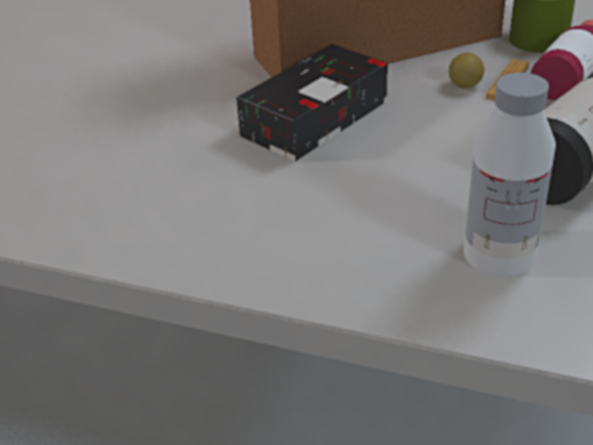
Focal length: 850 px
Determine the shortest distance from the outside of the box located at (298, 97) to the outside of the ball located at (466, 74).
0.061 meters.
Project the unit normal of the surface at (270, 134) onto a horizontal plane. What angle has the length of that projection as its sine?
90°.
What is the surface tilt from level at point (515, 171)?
90°.
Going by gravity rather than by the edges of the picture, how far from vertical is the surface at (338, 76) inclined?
90°.
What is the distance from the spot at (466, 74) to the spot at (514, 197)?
0.253 meters.
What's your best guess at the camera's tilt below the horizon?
37°.
